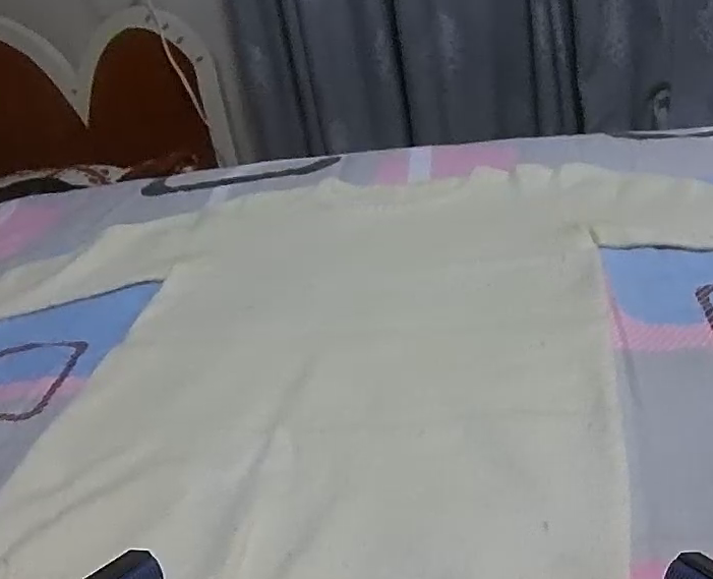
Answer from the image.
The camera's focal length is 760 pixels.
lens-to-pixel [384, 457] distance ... 39.9 cm.
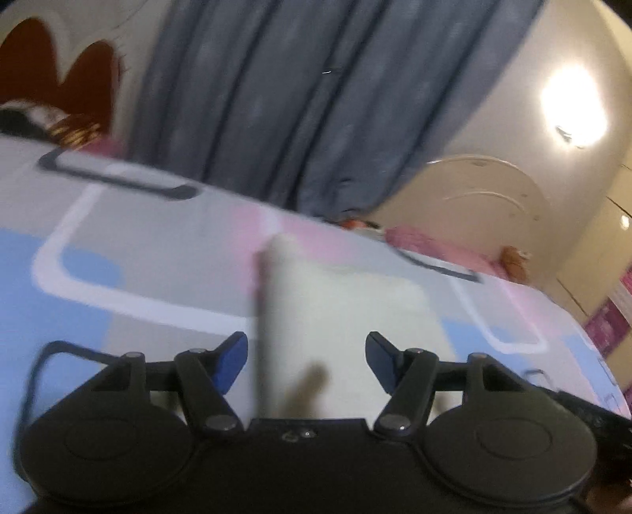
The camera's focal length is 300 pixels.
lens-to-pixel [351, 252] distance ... 39.7 cm.
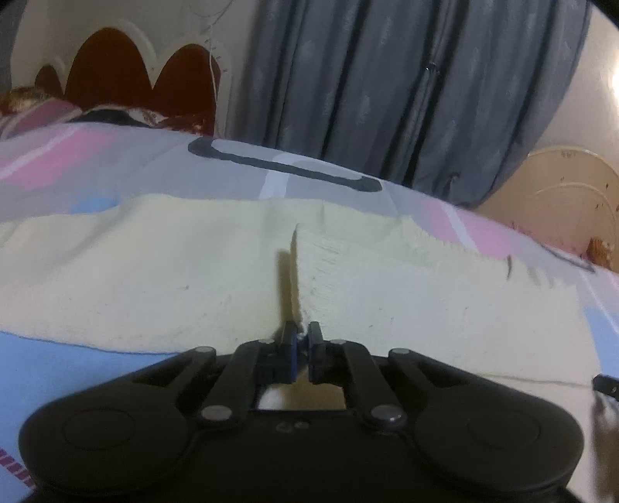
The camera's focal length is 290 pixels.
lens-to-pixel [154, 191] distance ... 22.3 cm.
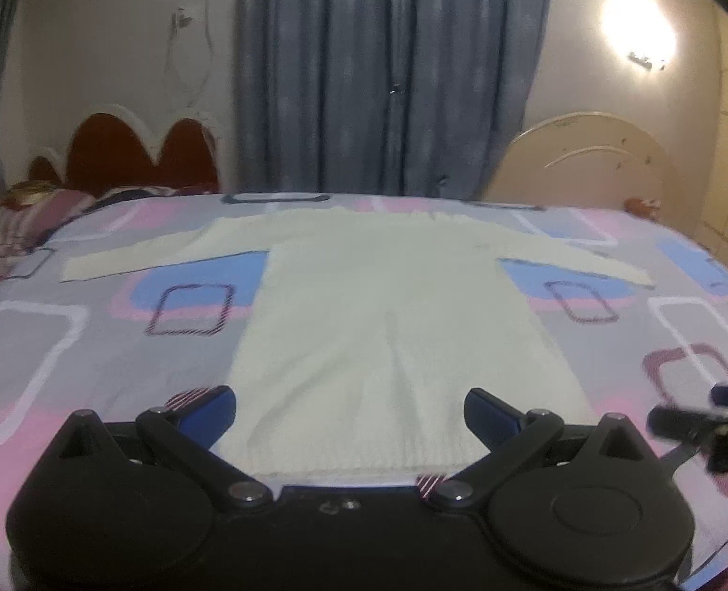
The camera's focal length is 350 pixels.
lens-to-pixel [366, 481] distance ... 24.1 cm.
